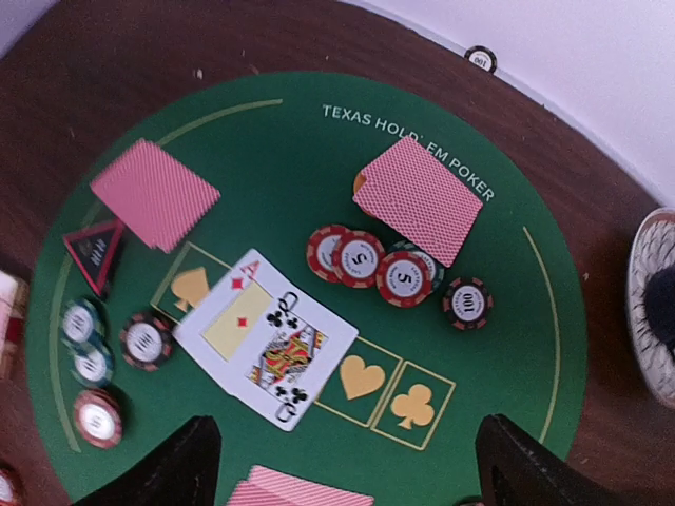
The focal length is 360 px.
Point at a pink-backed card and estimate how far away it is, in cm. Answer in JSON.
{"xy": [411, 192], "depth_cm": 27.2}
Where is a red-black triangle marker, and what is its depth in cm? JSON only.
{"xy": [95, 247], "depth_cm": 23.3}
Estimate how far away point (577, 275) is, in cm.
27.5
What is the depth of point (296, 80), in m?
0.299
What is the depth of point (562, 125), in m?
0.324
